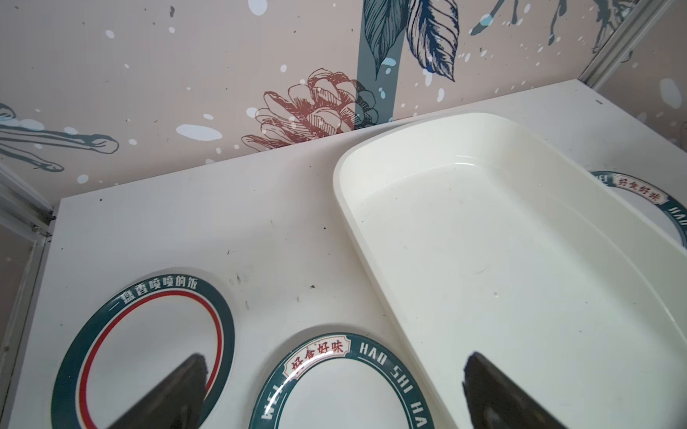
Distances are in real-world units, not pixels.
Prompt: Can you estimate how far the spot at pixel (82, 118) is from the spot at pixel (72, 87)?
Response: 3.9 cm

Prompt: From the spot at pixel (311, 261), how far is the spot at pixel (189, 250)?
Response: 17.0 cm

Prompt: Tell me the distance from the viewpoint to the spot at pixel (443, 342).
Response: 31.1 cm

